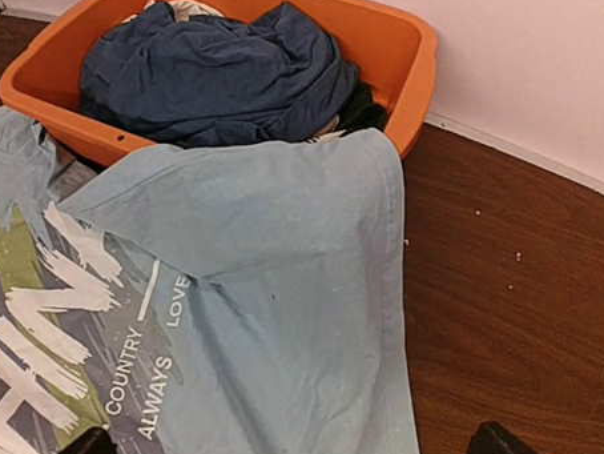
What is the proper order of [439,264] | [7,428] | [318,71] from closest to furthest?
[7,428] → [439,264] → [318,71]

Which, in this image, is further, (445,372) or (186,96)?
(186,96)

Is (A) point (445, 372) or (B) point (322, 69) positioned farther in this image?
(B) point (322, 69)

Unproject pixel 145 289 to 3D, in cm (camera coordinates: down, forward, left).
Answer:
(5.3, 36.3, 13.1)

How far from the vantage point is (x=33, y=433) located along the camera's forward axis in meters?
0.270

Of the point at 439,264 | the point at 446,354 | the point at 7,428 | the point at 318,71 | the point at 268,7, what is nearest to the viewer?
the point at 7,428

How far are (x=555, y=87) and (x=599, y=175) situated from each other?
0.135 meters

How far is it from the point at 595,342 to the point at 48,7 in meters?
0.895

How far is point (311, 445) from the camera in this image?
29.7 cm

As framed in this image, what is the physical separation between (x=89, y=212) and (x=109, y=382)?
14.0cm

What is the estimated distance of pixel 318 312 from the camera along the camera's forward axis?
0.981 feet

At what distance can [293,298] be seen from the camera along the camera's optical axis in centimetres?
30.9

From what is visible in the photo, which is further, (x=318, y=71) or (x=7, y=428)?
(x=318, y=71)

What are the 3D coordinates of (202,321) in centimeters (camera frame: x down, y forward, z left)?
(7.5, 34.9, 7.9)

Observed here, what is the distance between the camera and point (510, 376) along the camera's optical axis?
0.335m

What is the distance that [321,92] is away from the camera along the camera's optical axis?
42.4 cm

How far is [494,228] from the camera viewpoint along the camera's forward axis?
1.361ft

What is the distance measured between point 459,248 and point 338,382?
0.594ft

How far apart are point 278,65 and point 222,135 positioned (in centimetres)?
8.5

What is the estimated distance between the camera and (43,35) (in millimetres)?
392

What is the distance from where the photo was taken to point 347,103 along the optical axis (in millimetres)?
447

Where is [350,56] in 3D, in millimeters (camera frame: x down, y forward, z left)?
(-187, 471, -54)

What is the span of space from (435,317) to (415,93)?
7.32 inches
